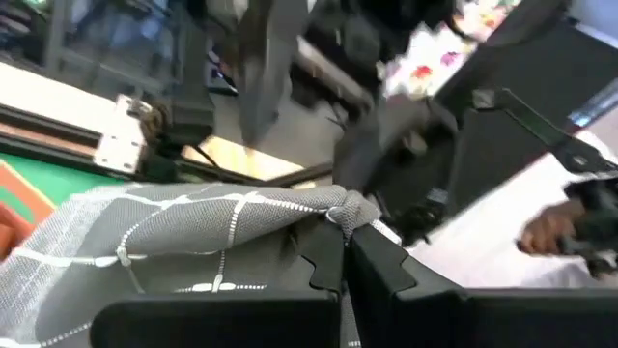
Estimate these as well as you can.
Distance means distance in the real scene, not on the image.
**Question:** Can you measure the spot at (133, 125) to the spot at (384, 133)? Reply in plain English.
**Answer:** As the crow flies, the spot at (133, 125) to the spot at (384, 133) is 50.9cm.

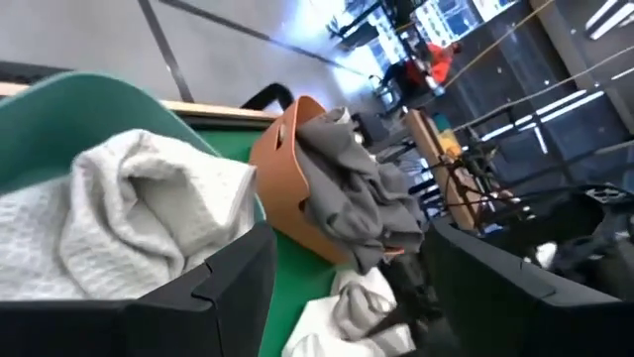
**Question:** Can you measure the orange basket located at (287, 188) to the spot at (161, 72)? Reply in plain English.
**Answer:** As the crow flies, the orange basket located at (287, 188) to the spot at (161, 72) is 152.1cm.

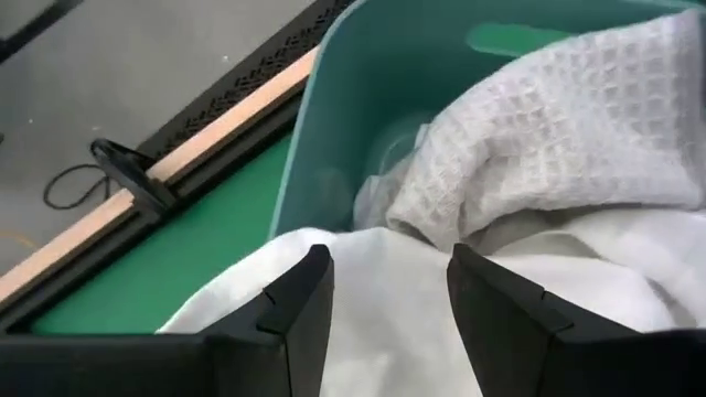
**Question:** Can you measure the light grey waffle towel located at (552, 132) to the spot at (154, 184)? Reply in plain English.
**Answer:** As the crow flies, the light grey waffle towel located at (552, 132) to the spot at (154, 184) is 24.9cm.

